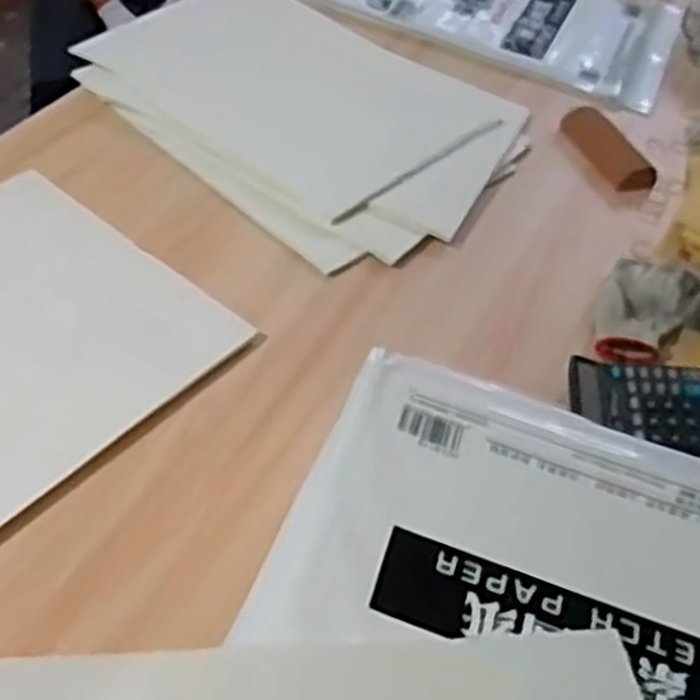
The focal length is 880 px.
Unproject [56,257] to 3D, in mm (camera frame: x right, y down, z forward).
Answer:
(-335, -106, 984)

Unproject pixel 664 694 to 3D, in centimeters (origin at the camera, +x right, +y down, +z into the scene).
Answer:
(21.2, 23.3, 62.0)

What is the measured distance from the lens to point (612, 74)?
146.8cm

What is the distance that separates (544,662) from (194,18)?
106.7 cm

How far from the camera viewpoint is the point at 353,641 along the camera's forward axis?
1.988 ft

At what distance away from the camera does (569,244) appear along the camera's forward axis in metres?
1.138

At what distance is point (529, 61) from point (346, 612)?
3.661 feet

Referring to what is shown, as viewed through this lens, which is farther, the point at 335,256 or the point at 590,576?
the point at 335,256

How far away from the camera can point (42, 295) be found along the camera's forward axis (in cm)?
95.5

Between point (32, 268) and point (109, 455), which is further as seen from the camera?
point (32, 268)

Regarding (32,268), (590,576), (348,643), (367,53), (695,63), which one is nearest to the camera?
(348,643)

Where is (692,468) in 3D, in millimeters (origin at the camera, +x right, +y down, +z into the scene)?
(288, 100, 774)

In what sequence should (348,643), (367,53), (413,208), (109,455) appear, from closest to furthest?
1. (348,643)
2. (109,455)
3. (413,208)
4. (367,53)

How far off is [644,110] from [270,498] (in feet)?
3.090

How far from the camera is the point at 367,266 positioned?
1.051 metres

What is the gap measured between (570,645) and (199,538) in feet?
1.044

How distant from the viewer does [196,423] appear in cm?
85.5

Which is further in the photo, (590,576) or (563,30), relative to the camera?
(563,30)

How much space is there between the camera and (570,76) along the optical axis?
1449 mm

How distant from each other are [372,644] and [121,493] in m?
0.292

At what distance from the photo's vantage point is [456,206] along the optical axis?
1132 mm

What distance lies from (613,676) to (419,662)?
0.132 metres

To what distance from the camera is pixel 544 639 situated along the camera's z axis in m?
0.631
